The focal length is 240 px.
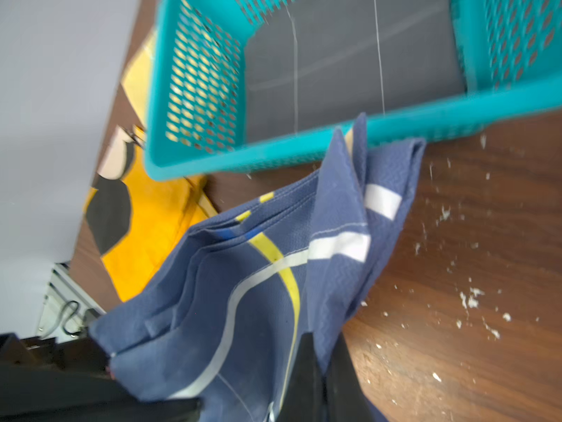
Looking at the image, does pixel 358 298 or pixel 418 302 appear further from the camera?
pixel 418 302

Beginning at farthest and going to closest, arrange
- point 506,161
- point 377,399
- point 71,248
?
point 71,248
point 377,399
point 506,161

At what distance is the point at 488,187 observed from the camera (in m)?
0.18

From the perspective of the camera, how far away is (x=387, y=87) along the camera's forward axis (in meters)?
0.23

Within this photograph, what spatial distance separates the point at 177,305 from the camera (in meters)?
0.12

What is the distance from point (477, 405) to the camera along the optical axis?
169 mm

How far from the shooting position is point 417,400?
19.0 cm

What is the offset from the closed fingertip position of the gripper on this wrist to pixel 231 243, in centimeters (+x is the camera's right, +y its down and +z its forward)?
(-4.1, -3.2, 5.8)

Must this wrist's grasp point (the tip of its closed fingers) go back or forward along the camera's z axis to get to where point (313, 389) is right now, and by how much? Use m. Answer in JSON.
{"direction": "back", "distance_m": 0.032}

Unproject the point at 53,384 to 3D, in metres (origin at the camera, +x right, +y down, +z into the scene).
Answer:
(-0.087, 0.063, 0.101)

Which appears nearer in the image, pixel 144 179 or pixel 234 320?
pixel 234 320

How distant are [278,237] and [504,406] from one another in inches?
8.18

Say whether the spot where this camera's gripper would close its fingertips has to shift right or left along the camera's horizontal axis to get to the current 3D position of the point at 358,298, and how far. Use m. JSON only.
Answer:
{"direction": "right", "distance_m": 0.018}

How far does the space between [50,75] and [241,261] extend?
640mm

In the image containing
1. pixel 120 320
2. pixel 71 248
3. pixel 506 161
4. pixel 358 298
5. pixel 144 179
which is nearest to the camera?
pixel 358 298

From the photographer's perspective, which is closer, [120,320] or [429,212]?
[120,320]

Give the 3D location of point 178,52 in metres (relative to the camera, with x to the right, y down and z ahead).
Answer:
(-0.112, -0.164, 0.275)

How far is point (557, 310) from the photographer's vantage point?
15.3 centimetres

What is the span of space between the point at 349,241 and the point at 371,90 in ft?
0.68

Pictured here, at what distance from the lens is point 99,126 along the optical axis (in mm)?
595

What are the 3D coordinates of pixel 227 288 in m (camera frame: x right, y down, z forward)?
(-0.032, 0.044, 0.147)

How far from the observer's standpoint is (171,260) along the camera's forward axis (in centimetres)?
13.3

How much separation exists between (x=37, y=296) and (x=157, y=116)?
614 millimetres

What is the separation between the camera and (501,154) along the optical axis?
0.18 metres

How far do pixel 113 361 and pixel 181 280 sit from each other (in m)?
0.04

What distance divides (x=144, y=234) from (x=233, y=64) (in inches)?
10.80

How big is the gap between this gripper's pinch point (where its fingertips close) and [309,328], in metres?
0.01
